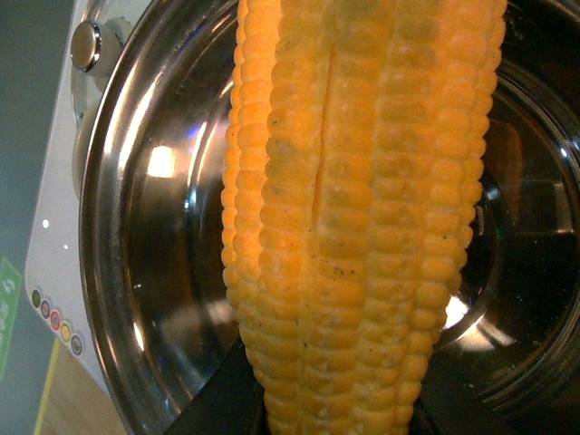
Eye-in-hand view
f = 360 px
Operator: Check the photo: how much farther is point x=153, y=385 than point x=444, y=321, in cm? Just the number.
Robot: 10.4
